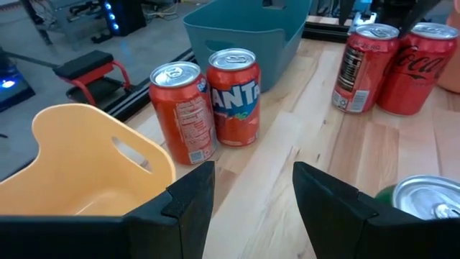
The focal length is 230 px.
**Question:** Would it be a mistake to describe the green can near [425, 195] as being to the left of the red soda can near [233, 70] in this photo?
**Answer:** yes

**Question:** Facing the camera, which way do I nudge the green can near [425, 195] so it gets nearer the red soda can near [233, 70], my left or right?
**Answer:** right

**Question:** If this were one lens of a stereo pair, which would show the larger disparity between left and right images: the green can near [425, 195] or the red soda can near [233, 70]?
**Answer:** the green can

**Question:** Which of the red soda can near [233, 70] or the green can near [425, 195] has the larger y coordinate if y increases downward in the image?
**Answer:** the green can

